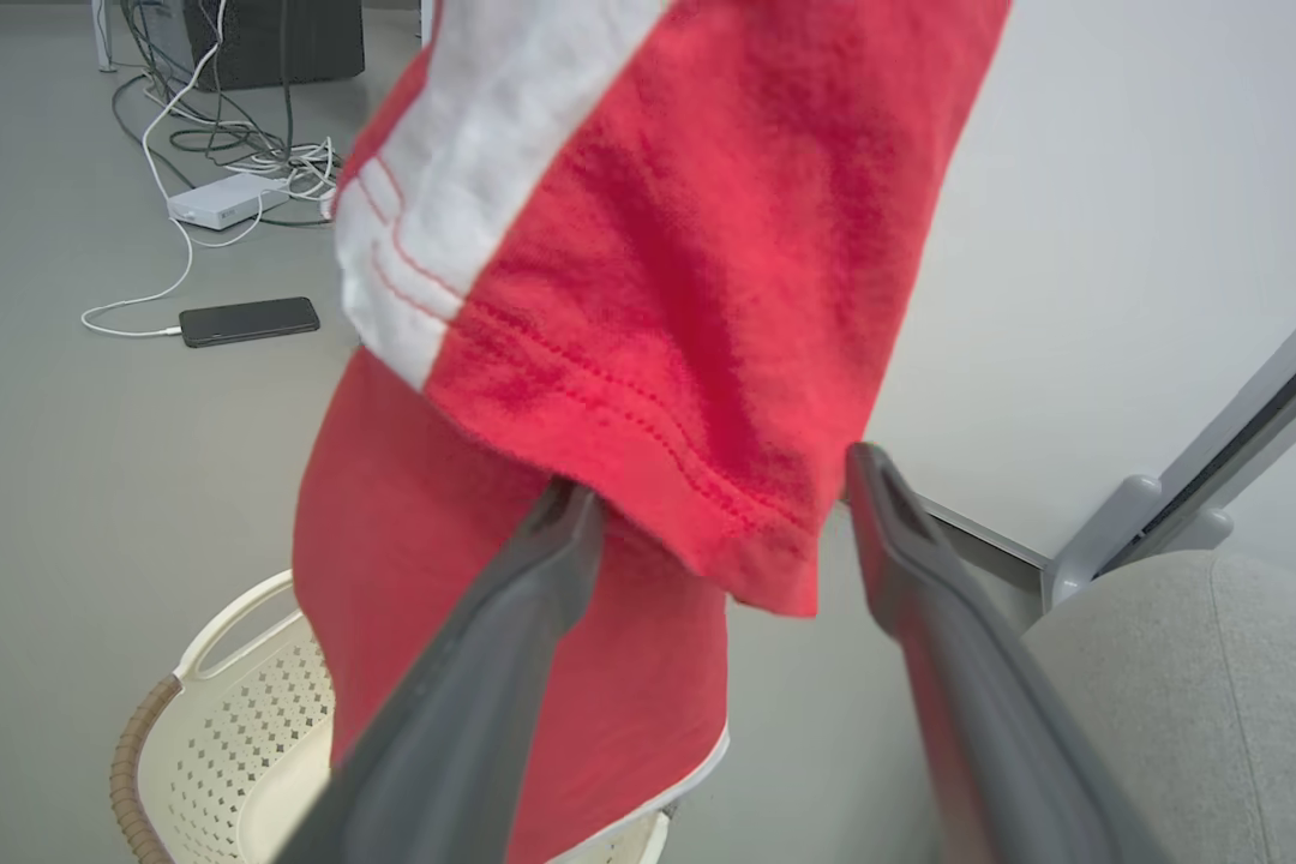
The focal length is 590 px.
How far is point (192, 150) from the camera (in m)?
1.125
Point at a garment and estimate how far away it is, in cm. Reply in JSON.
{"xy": [640, 184], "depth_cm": 8.2}
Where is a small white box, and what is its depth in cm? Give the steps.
Location: (214, 205)
Opposite edges: (178, 219), (285, 181)
Size in the image = sqrt((285 - 178)^2 + (219 - 181)^2) = 114 px
True size: about 19.3 cm
Depth = focal length * true size / size in the image = 590 * 19.3 / 114 = 99.9 cm
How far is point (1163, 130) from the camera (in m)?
0.481
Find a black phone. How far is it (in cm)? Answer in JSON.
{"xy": [219, 325], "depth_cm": 76.8}
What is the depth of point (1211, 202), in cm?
49.1
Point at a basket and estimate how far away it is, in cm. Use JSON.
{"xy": [219, 769], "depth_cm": 36.5}
